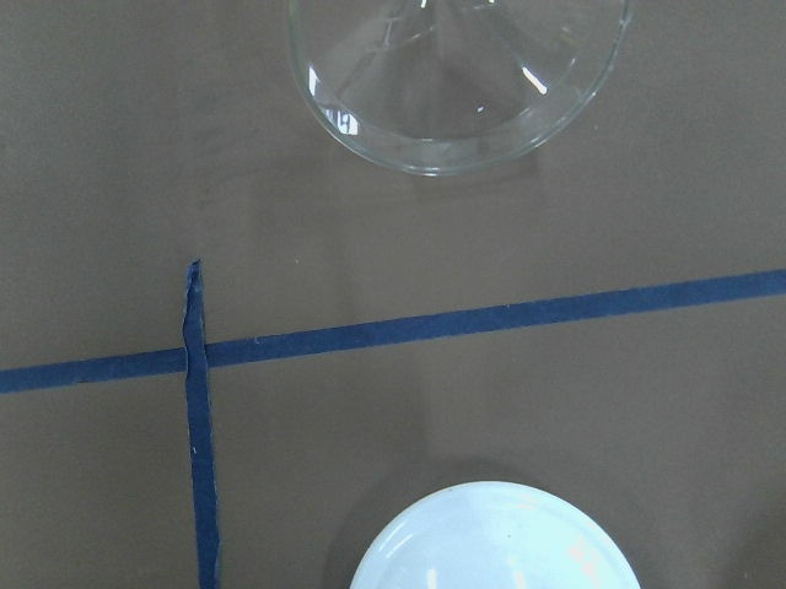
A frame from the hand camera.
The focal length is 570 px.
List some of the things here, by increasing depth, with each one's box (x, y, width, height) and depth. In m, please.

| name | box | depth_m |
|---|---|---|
| white plate | [351, 482, 289, 107] | 0.202 |
| blue tape | [206, 270, 580, 97] | 0.213 |
| blue tape | [183, 261, 37, 328] | 0.213 |
| blue tape | [0, 348, 185, 46] | 0.214 |

